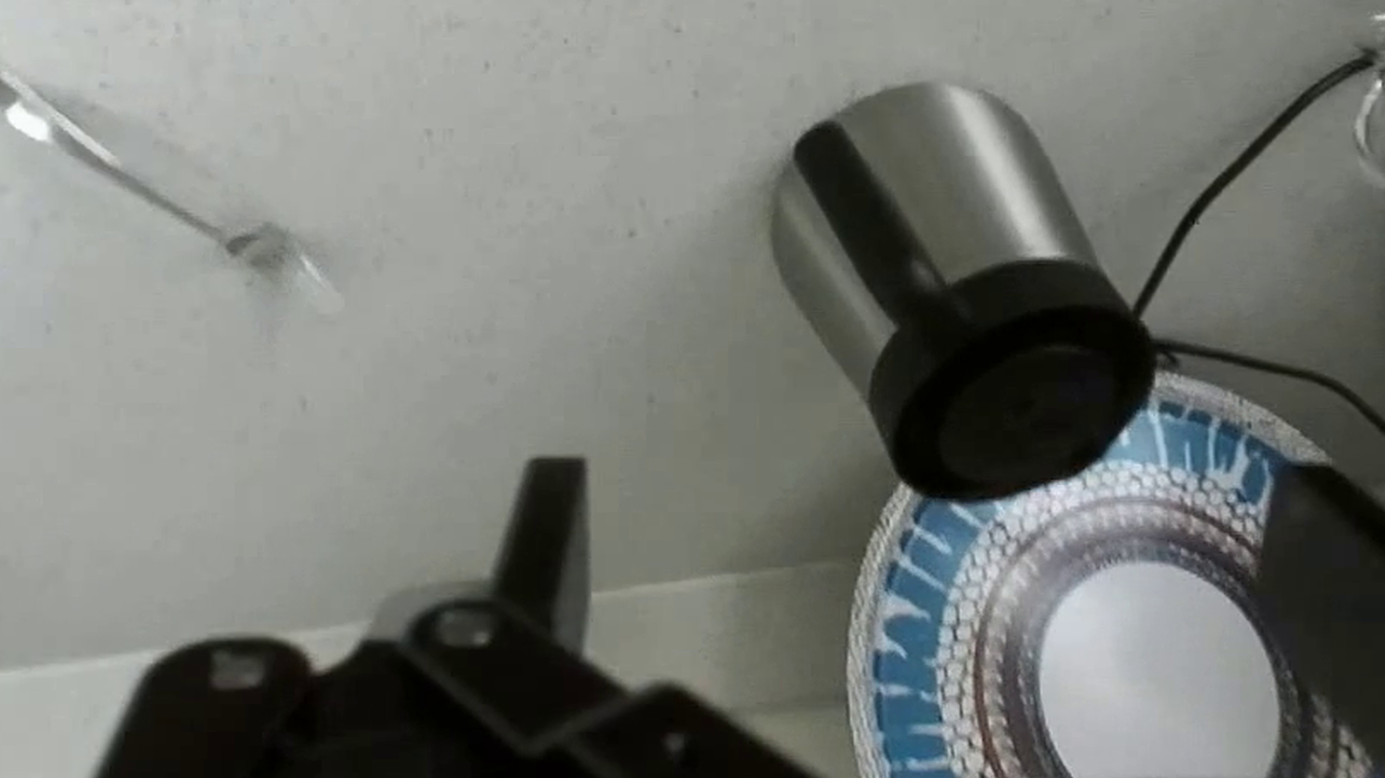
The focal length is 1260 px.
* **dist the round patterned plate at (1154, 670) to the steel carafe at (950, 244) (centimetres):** 40
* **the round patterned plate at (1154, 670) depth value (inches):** 32
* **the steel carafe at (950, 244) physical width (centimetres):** 13
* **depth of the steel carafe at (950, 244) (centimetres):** 58
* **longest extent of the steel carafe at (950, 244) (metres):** 0.22
